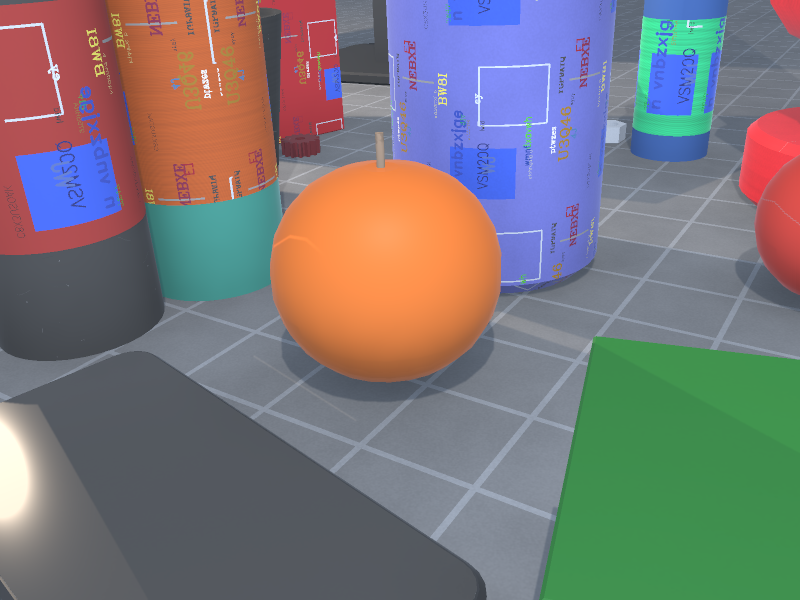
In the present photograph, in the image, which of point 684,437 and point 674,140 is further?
point 674,140

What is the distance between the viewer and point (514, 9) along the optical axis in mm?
248

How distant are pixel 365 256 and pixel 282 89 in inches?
13.01

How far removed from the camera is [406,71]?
0.276 m

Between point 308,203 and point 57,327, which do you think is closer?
point 308,203

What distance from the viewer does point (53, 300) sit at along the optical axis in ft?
0.842

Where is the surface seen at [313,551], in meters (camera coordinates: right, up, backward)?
(-0.019, -0.056, -0.170)

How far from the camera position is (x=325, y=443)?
8.59 inches

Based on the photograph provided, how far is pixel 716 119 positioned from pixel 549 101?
320mm

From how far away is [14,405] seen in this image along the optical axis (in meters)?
0.227

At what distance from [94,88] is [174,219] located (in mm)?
60

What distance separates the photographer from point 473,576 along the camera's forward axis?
16.1cm

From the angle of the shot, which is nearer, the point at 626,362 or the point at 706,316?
the point at 626,362

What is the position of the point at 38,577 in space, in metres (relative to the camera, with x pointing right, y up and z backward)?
(-0.078, -0.060, -0.166)

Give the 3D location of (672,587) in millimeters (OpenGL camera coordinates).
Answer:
(31, -33, -87)

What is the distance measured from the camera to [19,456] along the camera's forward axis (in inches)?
8.06

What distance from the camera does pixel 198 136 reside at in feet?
0.906

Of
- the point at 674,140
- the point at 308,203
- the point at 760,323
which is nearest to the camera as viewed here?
the point at 308,203

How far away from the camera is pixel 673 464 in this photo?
106 mm

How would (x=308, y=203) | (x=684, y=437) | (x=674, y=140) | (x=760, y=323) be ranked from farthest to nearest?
(x=674, y=140) > (x=760, y=323) > (x=308, y=203) > (x=684, y=437)

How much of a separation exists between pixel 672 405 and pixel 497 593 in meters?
0.071

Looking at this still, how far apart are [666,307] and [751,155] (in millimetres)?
133

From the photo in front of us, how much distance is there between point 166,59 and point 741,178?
28.1 cm
